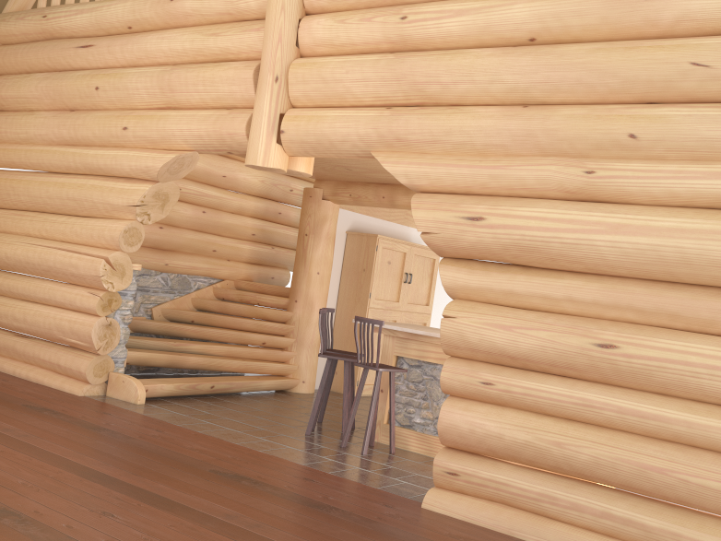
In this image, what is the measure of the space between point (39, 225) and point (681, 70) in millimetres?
7556

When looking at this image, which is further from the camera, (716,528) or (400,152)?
(400,152)

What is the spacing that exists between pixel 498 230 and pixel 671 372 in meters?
1.63

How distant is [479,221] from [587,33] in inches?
63.1

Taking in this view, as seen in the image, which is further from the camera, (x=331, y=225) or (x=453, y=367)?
(x=331, y=225)

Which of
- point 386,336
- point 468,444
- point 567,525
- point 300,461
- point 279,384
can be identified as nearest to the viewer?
point 567,525

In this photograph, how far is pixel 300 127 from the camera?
7.49 m

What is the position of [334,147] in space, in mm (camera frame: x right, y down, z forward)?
(-231, -1098, 7324)

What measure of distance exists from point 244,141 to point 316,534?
4.10m

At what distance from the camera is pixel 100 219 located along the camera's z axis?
9391 mm

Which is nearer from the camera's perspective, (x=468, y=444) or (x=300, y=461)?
(x=468, y=444)

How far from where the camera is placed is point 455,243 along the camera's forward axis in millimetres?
6388

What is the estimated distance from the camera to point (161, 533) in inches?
191

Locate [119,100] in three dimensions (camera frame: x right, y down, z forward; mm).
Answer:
(-2670, -1879, 9228)

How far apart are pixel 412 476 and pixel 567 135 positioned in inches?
129

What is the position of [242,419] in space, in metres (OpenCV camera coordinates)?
(-1.28, 1.62, 8.90)

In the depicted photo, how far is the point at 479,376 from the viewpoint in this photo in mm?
6163

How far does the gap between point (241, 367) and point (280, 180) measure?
329cm

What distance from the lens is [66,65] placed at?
10.0m

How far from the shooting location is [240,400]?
10179 mm

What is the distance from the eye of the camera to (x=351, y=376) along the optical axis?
30.4 ft

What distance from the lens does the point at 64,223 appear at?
9.70m

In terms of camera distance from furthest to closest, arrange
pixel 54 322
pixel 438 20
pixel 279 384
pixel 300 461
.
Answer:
pixel 279 384 > pixel 54 322 > pixel 300 461 > pixel 438 20
